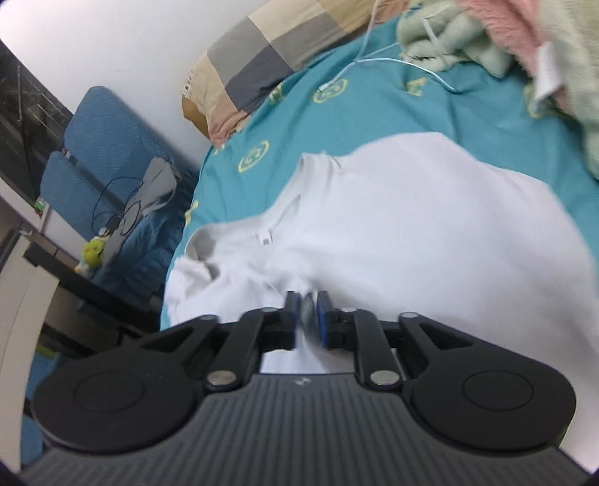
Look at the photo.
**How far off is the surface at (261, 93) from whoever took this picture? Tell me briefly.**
From the lens, the surface at (261, 93) is about 59.0 centimeters away.

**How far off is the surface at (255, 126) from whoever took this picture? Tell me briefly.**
From the lens, the surface at (255, 126) is about 56.5 centimeters away.

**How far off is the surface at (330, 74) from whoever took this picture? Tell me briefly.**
From the lens, the surface at (330, 74) is about 48.4 centimeters away.

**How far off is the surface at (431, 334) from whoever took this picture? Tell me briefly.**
From the lens, the surface at (431, 334) is about 8.0 centimeters away.

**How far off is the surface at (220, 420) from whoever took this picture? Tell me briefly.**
From the lens, the surface at (220, 420) is about 4.4 centimeters away.

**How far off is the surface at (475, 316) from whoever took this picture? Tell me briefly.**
From the lens, the surface at (475, 316) is about 10.8 centimeters away.

